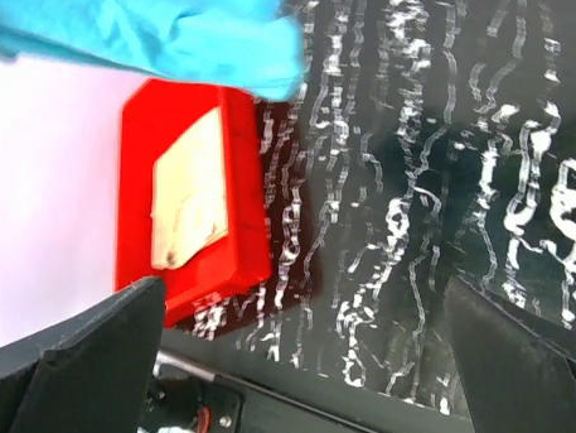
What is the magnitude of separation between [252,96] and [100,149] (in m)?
0.321

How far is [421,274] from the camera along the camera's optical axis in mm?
487

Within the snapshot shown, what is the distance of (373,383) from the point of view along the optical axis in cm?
49.7

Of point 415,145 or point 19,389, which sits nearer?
point 19,389

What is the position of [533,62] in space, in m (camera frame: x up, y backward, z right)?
(0.145, -0.456, 0.232)

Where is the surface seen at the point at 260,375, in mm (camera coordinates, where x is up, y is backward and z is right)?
(-199, -616, -34)

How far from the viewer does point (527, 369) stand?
0.305ft

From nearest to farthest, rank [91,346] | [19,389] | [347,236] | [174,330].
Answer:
[19,389] < [91,346] < [347,236] < [174,330]

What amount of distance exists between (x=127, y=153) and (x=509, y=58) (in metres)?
0.646

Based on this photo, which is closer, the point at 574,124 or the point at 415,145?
the point at 574,124

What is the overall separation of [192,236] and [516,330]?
2.247ft

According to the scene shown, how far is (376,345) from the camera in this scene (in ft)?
1.657

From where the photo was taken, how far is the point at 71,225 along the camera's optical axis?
2.843ft

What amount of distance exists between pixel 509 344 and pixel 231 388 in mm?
581

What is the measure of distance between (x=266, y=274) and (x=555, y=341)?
547 mm

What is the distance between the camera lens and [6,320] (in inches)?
31.51

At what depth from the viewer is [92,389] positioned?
0.102m

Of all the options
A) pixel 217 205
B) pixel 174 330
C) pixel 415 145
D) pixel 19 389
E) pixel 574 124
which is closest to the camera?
pixel 19 389

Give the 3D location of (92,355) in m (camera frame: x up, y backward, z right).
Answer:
(-0.028, -0.102, -0.040)

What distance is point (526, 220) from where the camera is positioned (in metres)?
0.426

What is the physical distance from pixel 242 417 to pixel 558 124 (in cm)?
48.3

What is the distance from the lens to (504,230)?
0.437 metres

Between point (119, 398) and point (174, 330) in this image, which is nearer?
point (119, 398)
